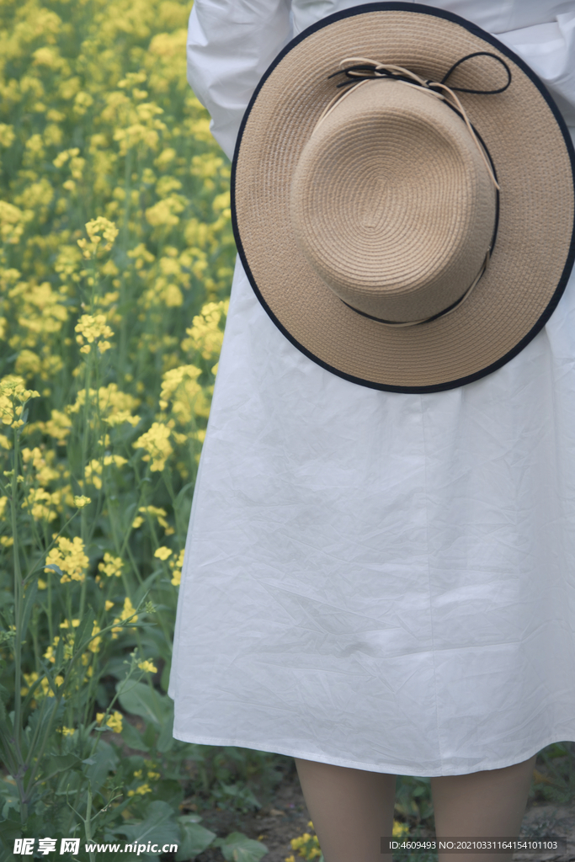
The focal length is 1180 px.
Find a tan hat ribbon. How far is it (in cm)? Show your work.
Location: (448, 98)
Opposite edges: (407, 69), (456, 307)
Size in the image = √((456 − 407)² + (307 − 69)²) = 243 px
Actual size ≈ 20.3 cm
Depth = focal length × actual size / size in the image = 1180 × 20.3 / 243 = 98.6 cm
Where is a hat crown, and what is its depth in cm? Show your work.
Location: (394, 202)
Opposite edges: (375, 81), (411, 319)
Size in the image = √((411 − 375)² + (319 − 81)²) = 241 px
Actual size ≈ 20.1 cm
Depth = focal length × actual size / size in the image = 1180 × 20.1 / 241 = 98.4 cm
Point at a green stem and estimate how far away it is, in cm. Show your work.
Location: (17, 629)
Opposite edges: (13, 432), (24, 822)
Size in the image = √((24 − 13)² + (822 − 432)²) = 390 px
Actual size ≈ 39.9 cm
Depth = focal length × actual size / size in the image = 1180 × 39.9 / 390 = 120.7 cm
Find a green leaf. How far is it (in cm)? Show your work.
Location: (153, 826)
Opposite edges: (115, 831), (175, 821)
Size in the image = √((175 − 115)² + (831 − 821)²) = 61 px
Actual size ≈ 6.8 cm
Depth = focal length × actual size / size in the image = 1180 × 6.8 / 61 = 131.5 cm
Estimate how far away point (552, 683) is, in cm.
106.0
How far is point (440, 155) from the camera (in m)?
0.97
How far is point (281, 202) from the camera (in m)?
1.06
